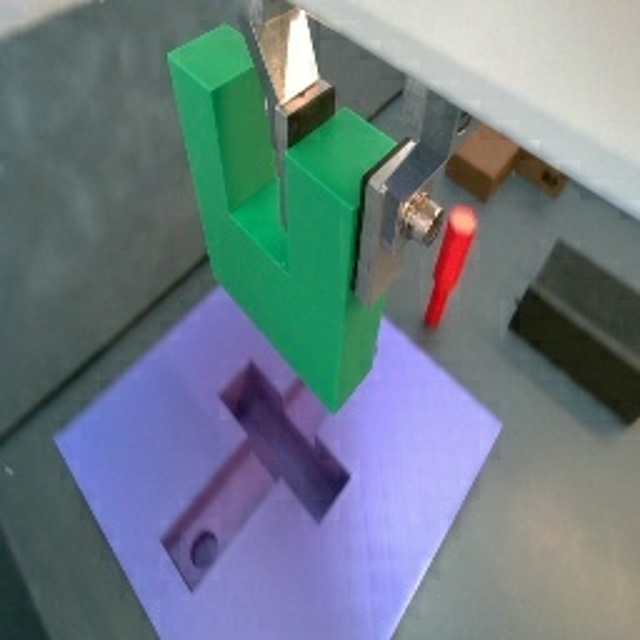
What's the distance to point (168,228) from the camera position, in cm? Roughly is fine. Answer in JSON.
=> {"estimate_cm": 40}
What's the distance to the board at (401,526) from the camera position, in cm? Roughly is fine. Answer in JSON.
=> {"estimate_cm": 25}
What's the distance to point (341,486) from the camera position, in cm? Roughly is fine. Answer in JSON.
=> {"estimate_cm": 29}
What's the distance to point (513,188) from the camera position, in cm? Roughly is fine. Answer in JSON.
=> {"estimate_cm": 49}
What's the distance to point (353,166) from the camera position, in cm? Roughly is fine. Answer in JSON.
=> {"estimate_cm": 13}
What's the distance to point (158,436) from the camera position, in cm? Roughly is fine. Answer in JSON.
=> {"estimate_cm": 28}
